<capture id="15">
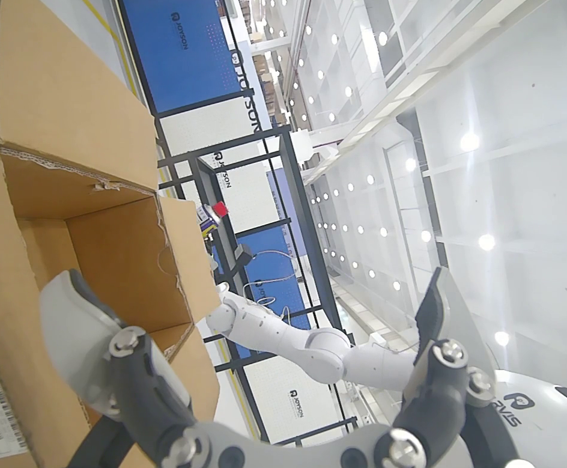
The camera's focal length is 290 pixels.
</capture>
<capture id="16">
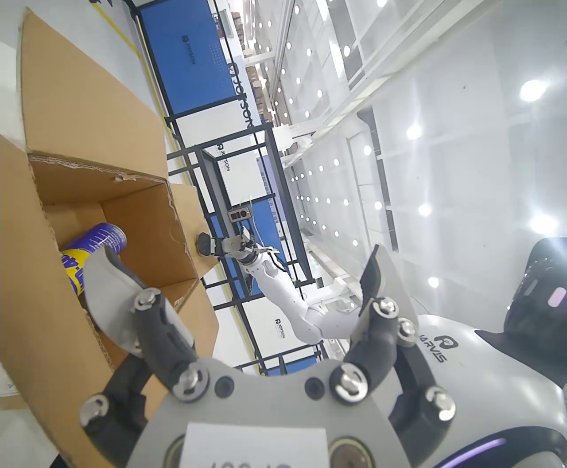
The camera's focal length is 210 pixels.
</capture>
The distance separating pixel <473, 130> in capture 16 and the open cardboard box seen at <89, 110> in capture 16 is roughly 4.49 metres.
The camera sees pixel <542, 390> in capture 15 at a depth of 0.35 metres.
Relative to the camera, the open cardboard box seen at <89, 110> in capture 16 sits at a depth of 0.22 metres.
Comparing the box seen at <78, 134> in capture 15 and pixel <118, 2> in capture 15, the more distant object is pixel <118, 2> in capture 15.
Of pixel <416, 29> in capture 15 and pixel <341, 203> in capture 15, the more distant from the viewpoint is pixel <341, 203> in capture 15.
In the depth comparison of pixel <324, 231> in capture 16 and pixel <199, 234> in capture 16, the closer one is pixel <199, 234> in capture 16.
